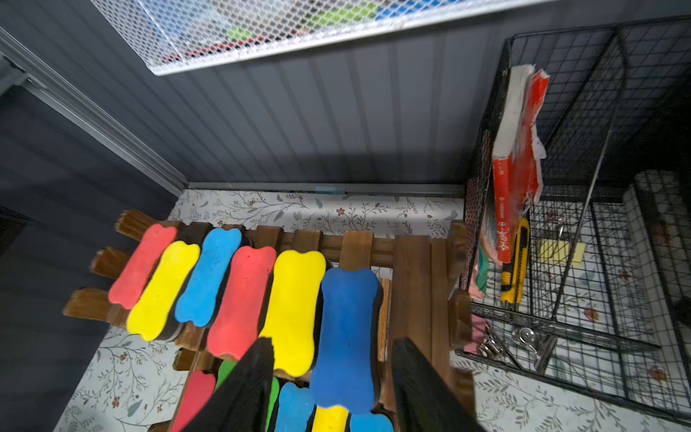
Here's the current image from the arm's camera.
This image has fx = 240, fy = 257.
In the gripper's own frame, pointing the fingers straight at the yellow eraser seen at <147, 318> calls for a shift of 145 millimeters left and 64 millimeters down.
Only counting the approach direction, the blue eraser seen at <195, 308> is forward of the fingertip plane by 67 millimeters.
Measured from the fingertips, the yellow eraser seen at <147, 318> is 173 millimeters away.
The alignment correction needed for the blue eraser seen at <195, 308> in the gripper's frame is 103 millimeters left and 51 millimeters down.
